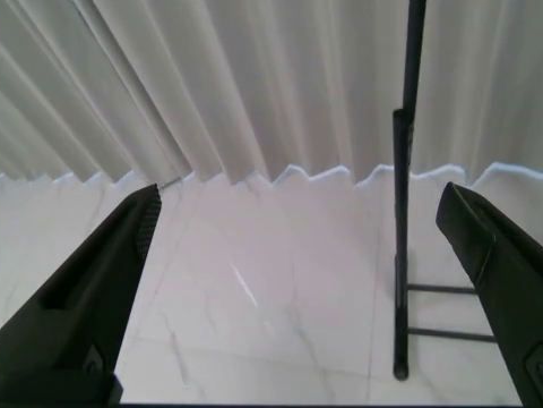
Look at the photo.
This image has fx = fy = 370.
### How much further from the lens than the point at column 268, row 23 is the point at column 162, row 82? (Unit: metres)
0.21 meters

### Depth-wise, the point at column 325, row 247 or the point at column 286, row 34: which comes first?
The point at column 286, row 34

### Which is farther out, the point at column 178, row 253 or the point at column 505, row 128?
The point at column 178, row 253

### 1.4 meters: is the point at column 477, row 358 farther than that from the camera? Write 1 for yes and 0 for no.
0

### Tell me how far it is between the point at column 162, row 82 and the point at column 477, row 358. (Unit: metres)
1.33 meters

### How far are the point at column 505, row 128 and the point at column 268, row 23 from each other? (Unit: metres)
0.85 meters

